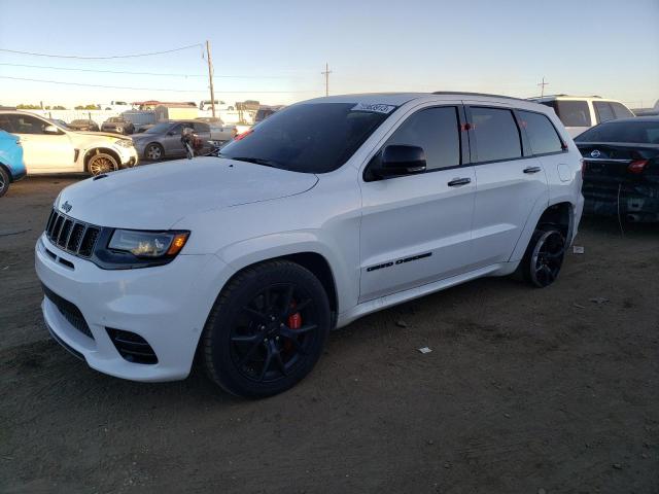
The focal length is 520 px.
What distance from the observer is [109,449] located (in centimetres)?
264

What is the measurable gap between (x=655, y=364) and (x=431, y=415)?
1.76 metres

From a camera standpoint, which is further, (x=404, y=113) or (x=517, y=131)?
(x=517, y=131)

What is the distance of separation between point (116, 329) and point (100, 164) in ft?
35.2

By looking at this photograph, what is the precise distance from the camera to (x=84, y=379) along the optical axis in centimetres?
326

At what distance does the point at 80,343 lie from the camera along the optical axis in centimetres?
286

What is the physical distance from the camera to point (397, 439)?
2.73m

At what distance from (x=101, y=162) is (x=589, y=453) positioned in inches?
475

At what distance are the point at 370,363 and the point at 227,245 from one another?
56.0 inches

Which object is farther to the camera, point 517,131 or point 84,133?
point 84,133

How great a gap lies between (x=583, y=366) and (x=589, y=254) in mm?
3117

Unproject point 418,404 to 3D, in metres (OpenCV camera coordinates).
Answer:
(0.53, 0.93, 3.05)

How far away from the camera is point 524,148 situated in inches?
180

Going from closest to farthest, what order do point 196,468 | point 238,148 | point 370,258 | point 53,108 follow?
point 196,468
point 370,258
point 238,148
point 53,108

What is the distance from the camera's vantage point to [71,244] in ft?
9.45

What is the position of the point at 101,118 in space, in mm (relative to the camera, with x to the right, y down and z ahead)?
(-22215, -12486, 50344)

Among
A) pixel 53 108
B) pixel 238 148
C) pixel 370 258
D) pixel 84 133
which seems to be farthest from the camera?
pixel 53 108

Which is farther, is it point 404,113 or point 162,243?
point 404,113

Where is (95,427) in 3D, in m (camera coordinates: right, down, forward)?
(-1.27, 0.98, 2.81)

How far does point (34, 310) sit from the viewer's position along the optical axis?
4219mm

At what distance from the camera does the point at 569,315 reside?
4383 millimetres

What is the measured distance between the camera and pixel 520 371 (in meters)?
3.45

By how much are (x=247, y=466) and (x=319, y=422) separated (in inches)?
19.8
